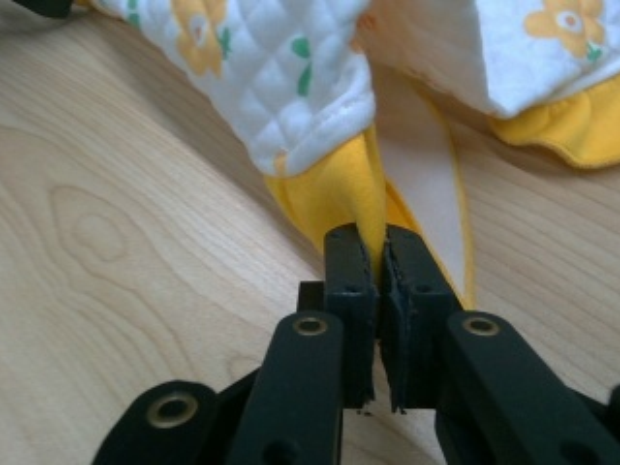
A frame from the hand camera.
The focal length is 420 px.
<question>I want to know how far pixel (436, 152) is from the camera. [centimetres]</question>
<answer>15 centimetres</answer>
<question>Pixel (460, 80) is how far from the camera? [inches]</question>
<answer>5 inches</answer>
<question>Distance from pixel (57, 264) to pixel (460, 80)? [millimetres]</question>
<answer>142 millimetres</answer>
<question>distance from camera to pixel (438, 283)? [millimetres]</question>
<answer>76 millimetres</answer>
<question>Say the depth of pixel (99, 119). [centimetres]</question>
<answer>18 centimetres</answer>
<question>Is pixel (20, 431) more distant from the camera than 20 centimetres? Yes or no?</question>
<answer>no</answer>
